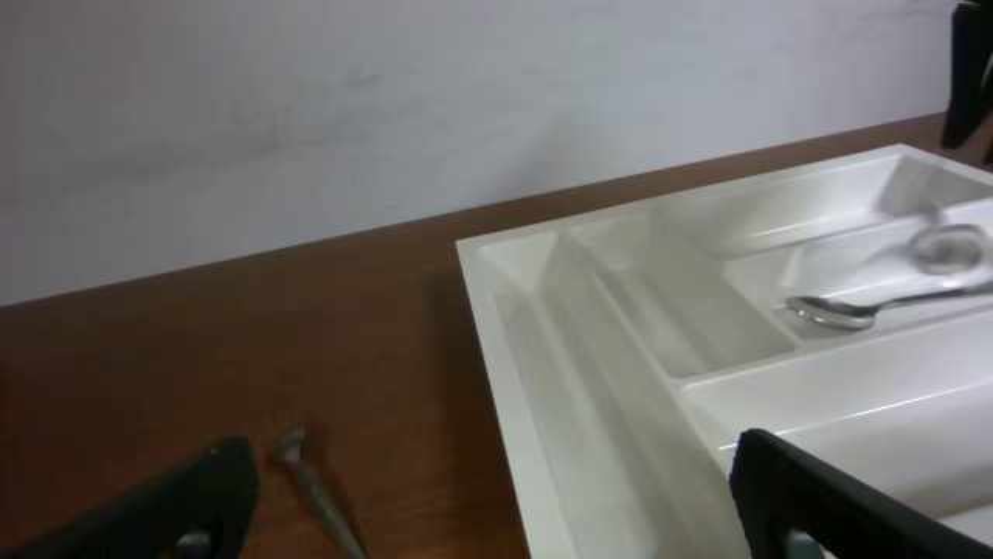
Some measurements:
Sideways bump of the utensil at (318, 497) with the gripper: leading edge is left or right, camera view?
Left.
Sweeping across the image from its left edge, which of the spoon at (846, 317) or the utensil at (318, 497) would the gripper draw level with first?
The utensil.
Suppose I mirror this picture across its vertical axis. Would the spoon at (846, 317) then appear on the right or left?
Left.
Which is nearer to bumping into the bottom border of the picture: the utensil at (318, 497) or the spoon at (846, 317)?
The utensil.
